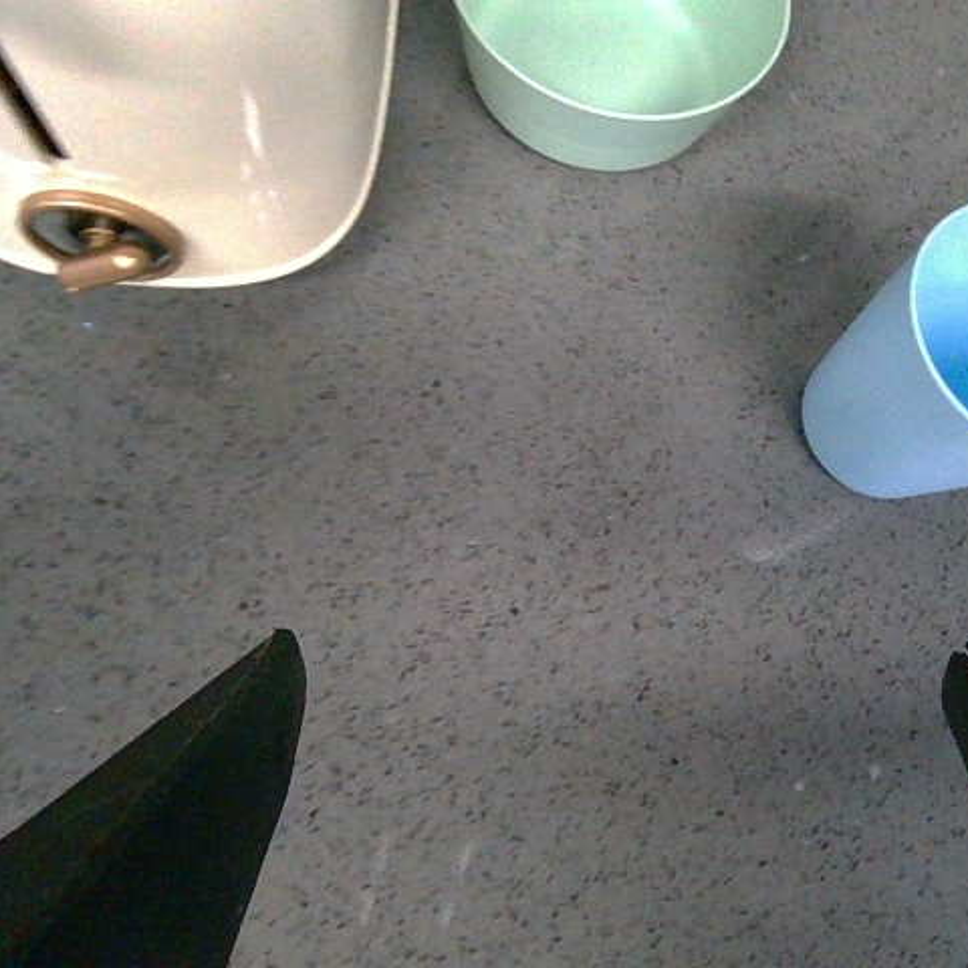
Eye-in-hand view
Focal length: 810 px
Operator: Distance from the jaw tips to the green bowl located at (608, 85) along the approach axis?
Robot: Around 10.6 inches
